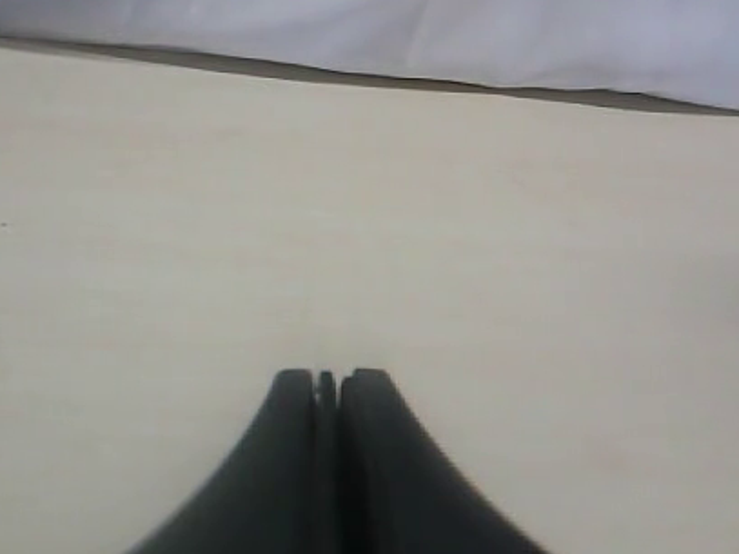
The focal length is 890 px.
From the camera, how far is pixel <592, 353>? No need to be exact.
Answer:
That's 43 centimeters.
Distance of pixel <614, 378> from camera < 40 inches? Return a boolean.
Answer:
true
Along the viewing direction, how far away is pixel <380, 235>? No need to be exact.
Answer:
The depth is 49 centimeters.
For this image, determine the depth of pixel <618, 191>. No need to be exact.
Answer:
Roughly 57 centimeters from the viewpoint.
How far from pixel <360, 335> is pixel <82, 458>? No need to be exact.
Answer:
Close to 14 centimeters.
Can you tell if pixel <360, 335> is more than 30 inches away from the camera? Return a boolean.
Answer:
false
